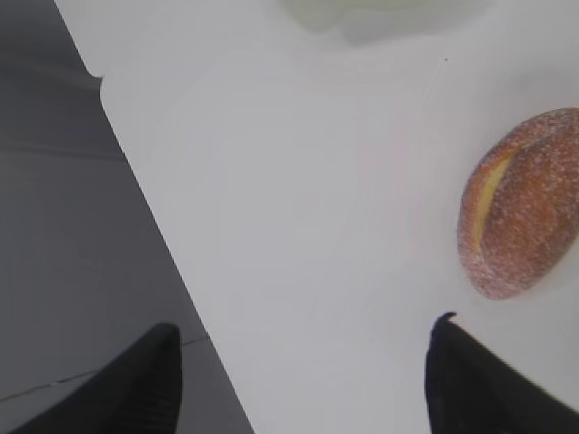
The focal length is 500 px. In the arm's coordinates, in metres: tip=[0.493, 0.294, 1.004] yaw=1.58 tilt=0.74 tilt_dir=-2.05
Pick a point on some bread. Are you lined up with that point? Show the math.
Bread: at (531, 192)
Spot straight below the gripper: (522, 276)
Offset right in the image ≈ 0.005 m
Offset up in the image ≈ 0.044 m
Image right, in the arm's axes = (cos(yaw), sin(yaw)) = (cos(1.58), sin(1.58)) = (-0.009, 1.000)
Image up, in the arm's axes = (-sin(yaw), cos(yaw)) = (-1.000, -0.009)
Move = offset right × image right + offset up × image up = 0.005 × (-0.009, 1.000) + 0.044 × (-1.000, -0.009) = (-0.044, 0.005) m
Target = tip + move = (0.493, 0.294) + (-0.044, 0.005) = (0.449, 0.299) m
Distance to move = √((-0.044)² + 0.005²) = 0.044 m
Lined up (within 0.02 m)? 0.044 ≥ 0.02, so no
